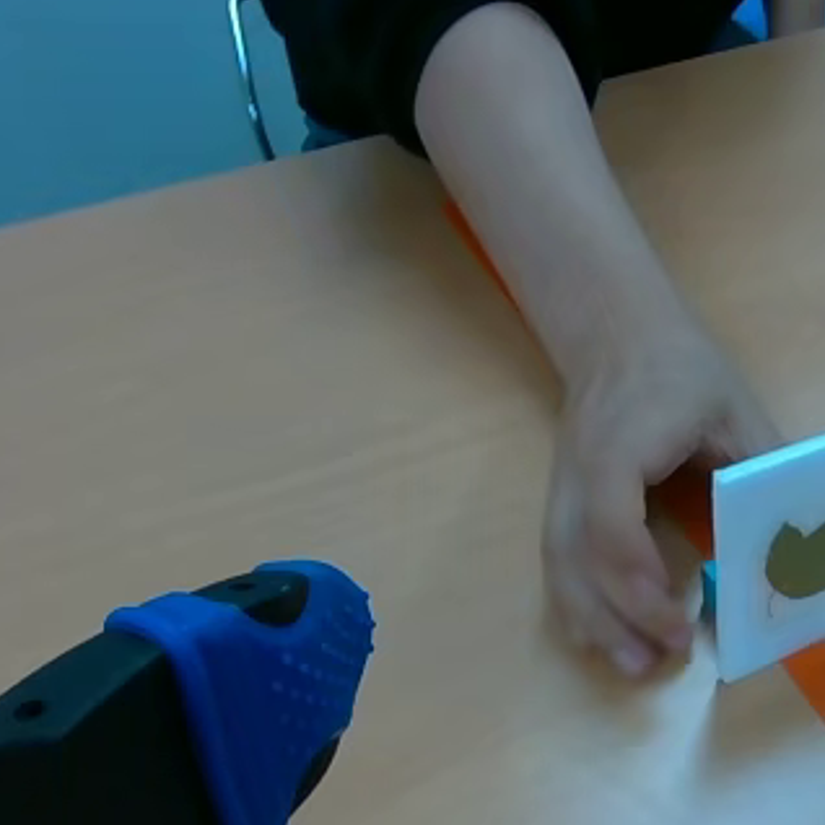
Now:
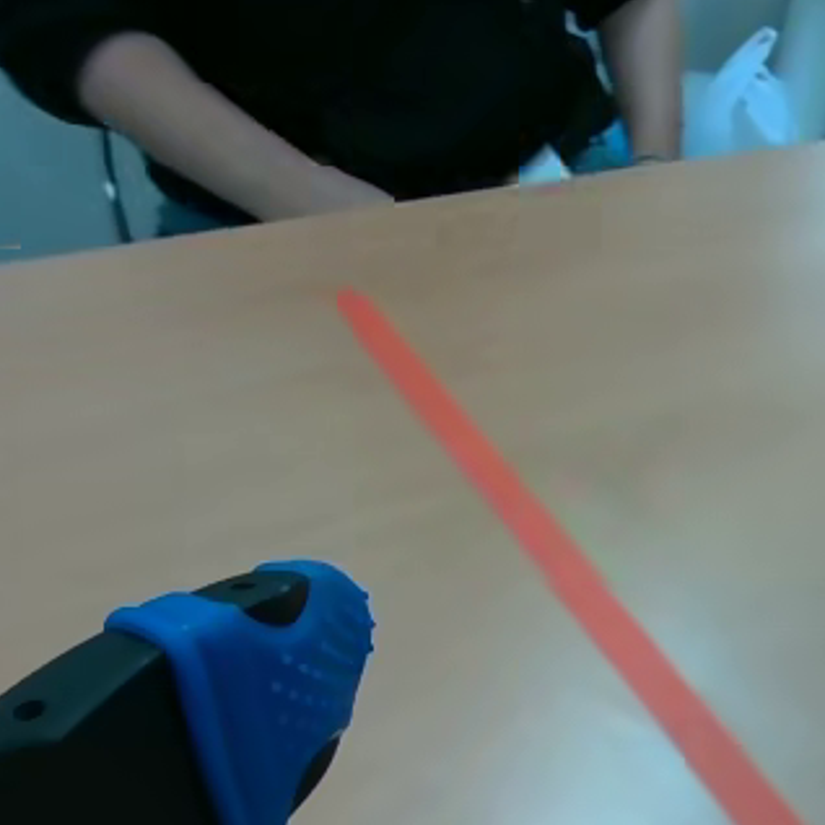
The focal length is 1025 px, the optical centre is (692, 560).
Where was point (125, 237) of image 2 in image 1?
[268, 154]
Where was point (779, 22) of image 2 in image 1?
out of view
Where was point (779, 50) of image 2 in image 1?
out of view
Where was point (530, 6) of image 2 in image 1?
out of view
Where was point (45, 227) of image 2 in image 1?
[195, 150]
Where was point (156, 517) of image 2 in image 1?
[285, 429]
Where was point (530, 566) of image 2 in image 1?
hidden
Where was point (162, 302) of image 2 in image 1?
[287, 221]
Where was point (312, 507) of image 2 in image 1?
[424, 414]
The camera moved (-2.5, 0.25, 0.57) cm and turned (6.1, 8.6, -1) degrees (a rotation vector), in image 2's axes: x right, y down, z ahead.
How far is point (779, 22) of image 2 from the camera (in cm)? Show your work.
In image 1: out of view, so can't triangulate
Depth by eye ≈ 243.4 cm
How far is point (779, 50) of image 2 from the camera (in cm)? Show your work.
In image 1: out of view, so can't triangulate
Depth by eye ≈ 246.5 cm
